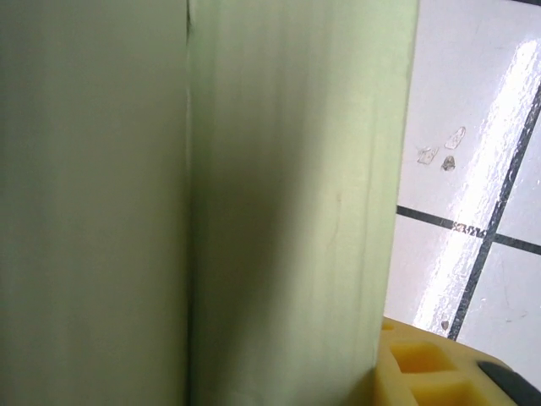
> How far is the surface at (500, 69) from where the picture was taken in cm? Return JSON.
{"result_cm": 14.2}
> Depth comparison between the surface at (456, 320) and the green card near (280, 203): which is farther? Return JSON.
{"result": "surface at (456, 320)"}
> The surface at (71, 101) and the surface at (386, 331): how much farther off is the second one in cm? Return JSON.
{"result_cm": 3.1}
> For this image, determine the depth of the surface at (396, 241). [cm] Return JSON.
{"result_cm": 15.4}
